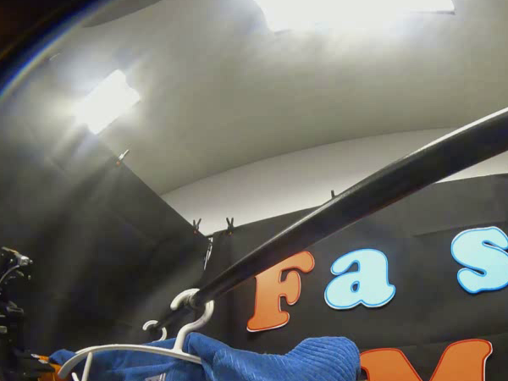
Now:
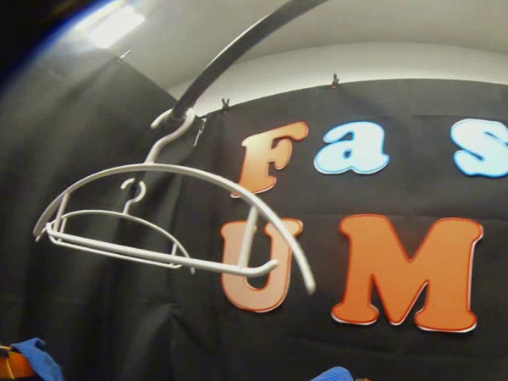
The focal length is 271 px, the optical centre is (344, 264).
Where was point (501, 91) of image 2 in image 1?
[491, 185]
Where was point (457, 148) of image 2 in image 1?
[459, 266]
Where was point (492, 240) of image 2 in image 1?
[502, 350]
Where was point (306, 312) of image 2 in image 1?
out of view
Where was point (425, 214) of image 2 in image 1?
[436, 341]
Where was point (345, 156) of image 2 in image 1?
[353, 289]
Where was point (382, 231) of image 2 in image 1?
[397, 363]
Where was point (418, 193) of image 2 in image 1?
[427, 319]
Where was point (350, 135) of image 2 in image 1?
[356, 265]
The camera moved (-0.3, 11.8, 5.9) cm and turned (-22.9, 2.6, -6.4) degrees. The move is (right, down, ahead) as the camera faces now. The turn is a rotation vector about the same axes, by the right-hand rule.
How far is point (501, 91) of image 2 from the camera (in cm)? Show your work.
In image 1: (491, 185)
Lens distortion: too large to triangulate
Depth by eye ≈ 64.3 cm
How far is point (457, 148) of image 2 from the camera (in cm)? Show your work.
In image 1: (459, 266)
Lens distortion: too large to triangulate
Depth by eye ≈ 66.7 cm
